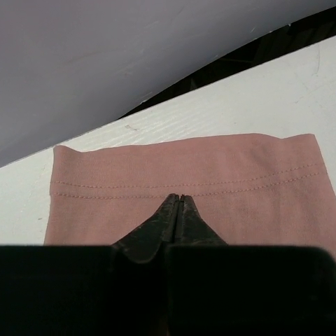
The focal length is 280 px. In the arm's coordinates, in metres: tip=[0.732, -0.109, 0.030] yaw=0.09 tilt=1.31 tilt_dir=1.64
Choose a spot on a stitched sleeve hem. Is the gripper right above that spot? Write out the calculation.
Stitched sleeve hem: at (181, 164)
Spot straight below the gripper: (180, 201)
Offset right in the image: about 0.001 m
Offset up in the image: about 0.023 m
Image right, in the arm's axes = (cos(yaw), sin(yaw)) = (cos(0.09), sin(0.09)) = (0.996, 0.090)
Image up, in the arm's axes = (-sin(yaw), cos(yaw)) = (-0.090, 0.996)
Move = offset right * image right + offset up * image up = 0.001 * (0.996, 0.090) + 0.023 * (-0.090, 0.996) = (-0.001, 0.023) m
New position = tip + move = (0.732, -0.109) + (-0.001, 0.023) = (0.731, -0.086) m
Distance to move = sqrt((-0.001)^2 + 0.023^2) = 0.023 m
Lined up (within 0.02 m)? 0.023 >= 0.02, so no
